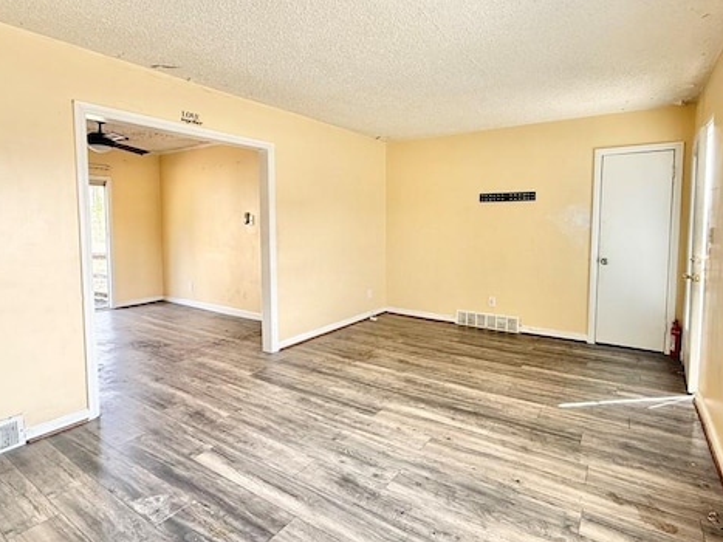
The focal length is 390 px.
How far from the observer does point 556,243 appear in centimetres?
451

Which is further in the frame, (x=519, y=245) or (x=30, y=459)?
(x=519, y=245)

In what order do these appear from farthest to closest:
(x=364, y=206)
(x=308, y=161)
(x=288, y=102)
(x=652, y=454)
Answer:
(x=364, y=206) > (x=308, y=161) > (x=288, y=102) > (x=652, y=454)

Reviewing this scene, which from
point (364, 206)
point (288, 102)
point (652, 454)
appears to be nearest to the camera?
point (652, 454)

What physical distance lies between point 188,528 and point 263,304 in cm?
255

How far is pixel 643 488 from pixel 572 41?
2.62 meters

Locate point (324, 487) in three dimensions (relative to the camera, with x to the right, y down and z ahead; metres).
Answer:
(-0.19, 1.14, 2.18)

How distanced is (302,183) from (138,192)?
12.2 ft

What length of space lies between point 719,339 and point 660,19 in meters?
1.92

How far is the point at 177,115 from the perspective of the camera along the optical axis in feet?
10.6

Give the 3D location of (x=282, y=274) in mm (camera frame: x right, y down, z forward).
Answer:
(-855, 23, 4367)

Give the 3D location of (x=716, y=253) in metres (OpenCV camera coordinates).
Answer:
(2.26, -0.12, 2.42)

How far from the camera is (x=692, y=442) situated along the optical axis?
248cm

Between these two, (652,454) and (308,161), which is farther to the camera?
(308,161)

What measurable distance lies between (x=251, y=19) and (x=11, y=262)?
2.10 meters

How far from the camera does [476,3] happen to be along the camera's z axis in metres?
2.00

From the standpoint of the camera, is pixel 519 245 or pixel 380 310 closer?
pixel 519 245

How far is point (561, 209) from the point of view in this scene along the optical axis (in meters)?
4.45

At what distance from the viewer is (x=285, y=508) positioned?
203 centimetres

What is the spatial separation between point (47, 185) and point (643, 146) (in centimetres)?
521

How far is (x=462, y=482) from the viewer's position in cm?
218

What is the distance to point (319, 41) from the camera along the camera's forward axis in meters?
2.48

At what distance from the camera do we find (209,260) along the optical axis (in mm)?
6318
